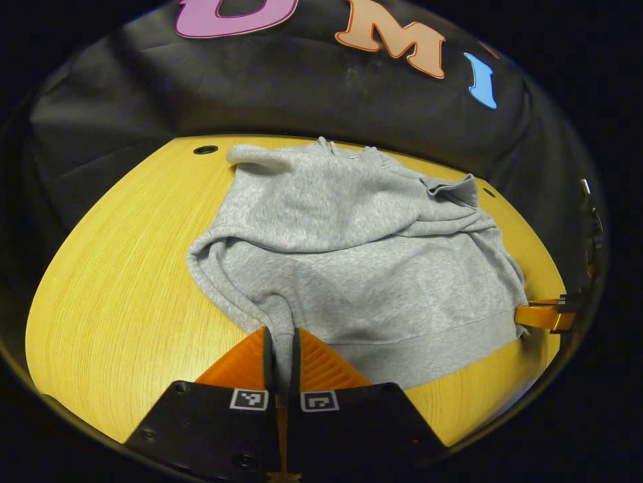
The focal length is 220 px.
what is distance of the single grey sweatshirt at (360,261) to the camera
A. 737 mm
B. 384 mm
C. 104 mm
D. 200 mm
D

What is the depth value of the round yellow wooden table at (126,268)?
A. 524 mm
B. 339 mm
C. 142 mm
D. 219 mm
C

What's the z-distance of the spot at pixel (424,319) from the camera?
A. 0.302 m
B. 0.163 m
B

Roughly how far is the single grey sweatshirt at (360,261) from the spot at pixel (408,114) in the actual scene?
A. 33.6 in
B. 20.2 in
B

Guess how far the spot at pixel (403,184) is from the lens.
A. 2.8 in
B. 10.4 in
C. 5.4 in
B

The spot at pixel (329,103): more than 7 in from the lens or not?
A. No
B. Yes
B

